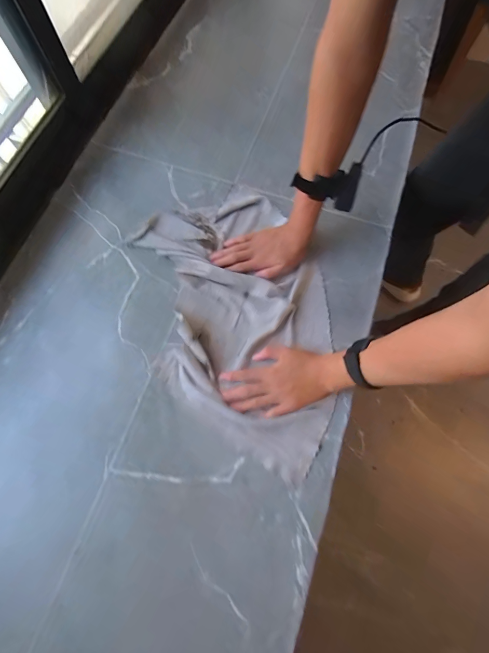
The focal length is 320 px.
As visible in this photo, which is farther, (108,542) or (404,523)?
(404,523)

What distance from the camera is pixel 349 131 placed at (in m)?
0.410

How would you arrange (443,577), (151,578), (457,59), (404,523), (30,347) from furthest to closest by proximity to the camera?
(404,523) > (443,577) > (457,59) > (30,347) > (151,578)

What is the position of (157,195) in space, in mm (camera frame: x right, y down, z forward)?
(-174, -261, 629)

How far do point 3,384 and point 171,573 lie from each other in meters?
0.391

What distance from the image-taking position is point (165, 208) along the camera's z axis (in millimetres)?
624

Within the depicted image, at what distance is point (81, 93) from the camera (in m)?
0.614

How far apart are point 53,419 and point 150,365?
0.172m

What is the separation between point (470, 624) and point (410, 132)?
4.882 ft

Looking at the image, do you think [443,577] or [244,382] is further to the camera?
[443,577]

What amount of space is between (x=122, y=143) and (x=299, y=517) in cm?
76.8

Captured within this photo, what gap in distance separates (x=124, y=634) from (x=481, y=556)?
51.07 inches

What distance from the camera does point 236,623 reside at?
414 millimetres

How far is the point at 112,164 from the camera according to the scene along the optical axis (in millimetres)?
640

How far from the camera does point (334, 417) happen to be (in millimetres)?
497

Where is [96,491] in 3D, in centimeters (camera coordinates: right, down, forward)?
(-21.8, 24.2, 46.5)

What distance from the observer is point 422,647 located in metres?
1.096

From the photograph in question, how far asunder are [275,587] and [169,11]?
1.213 meters

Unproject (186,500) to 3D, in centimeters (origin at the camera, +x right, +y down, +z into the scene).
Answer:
(-8.5, 25.2, 45.8)

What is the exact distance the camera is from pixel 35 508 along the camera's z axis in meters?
0.460

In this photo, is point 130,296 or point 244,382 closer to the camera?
point 244,382

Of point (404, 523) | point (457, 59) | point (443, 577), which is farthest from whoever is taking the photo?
point (404, 523)

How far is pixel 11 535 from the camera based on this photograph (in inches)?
17.70
